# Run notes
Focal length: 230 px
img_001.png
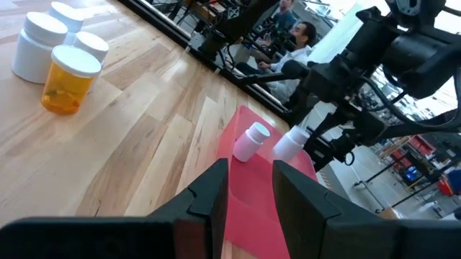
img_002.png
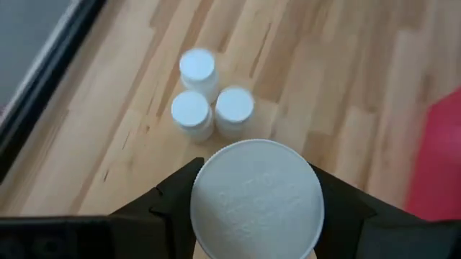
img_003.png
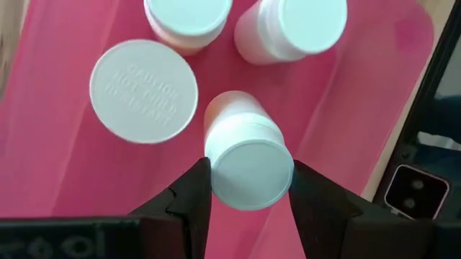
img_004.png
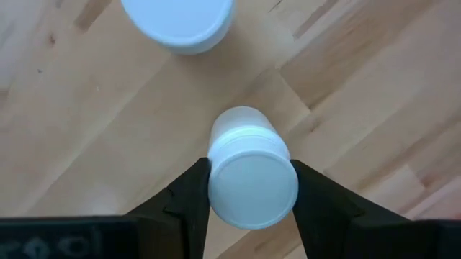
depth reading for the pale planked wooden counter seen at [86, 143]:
6.2 inches.
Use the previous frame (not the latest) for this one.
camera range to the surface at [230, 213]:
8.1 inches.
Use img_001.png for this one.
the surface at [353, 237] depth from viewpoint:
2.1 inches.
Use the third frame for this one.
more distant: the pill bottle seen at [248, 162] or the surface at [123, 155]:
The surface at [123, 155].
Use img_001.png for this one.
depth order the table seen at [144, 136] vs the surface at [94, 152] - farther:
The table seen at [144, 136].
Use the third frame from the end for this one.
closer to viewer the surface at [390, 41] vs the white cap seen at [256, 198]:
The white cap seen at [256, 198].
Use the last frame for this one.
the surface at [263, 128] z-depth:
4.1 inches.
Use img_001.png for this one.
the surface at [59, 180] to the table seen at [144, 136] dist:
4.9 inches.
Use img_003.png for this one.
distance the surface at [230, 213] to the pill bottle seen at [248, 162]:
4.9 inches.
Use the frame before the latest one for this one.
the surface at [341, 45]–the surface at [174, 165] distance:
6.8 inches.
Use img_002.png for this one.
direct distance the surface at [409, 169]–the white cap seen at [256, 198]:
11.8 inches.
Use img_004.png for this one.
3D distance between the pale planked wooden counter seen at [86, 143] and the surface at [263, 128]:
4.9 inches.
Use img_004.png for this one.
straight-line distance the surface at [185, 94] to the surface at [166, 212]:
4.1 inches.
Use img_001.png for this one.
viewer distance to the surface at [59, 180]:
8.6 inches.
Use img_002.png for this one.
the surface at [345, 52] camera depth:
12.9 inches.
